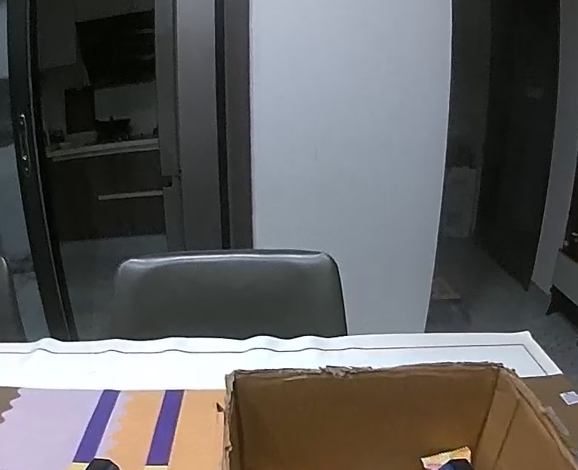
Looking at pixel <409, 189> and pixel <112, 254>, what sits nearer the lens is pixel <409, 189>.
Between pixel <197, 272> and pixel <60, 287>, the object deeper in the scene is pixel <60, 287>.
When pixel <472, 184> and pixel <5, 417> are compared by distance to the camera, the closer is pixel <5, 417>.
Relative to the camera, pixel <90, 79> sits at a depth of 330 cm.
